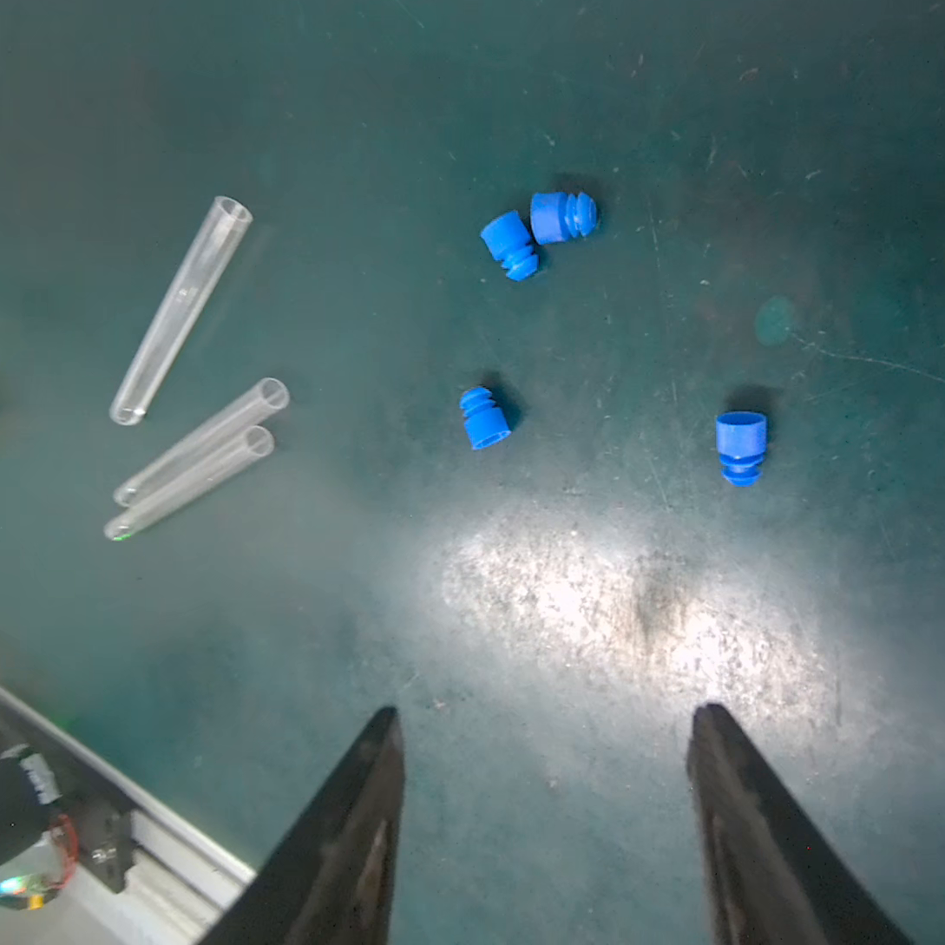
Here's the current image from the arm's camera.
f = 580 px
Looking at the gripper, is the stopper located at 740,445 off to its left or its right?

right

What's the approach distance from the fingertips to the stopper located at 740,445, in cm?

around 10 centimeters

